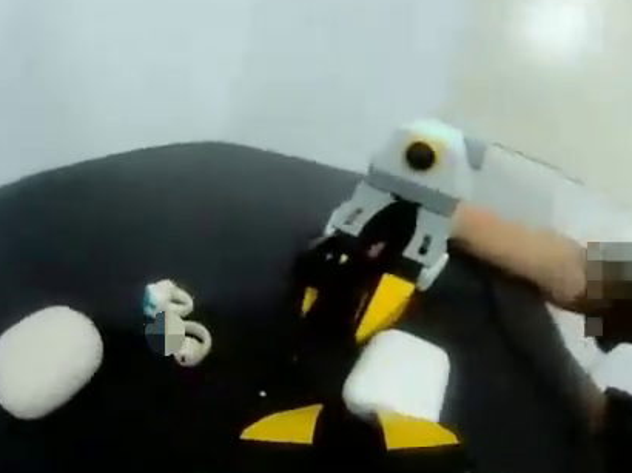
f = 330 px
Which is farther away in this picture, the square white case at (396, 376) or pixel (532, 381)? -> Pixel (532, 381)
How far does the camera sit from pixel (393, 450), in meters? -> 0.073 m
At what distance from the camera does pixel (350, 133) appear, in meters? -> 0.688 m
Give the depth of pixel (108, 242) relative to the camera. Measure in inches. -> 9.0 in
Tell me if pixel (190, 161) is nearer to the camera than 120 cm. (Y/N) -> Y
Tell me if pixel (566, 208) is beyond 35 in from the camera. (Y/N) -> N
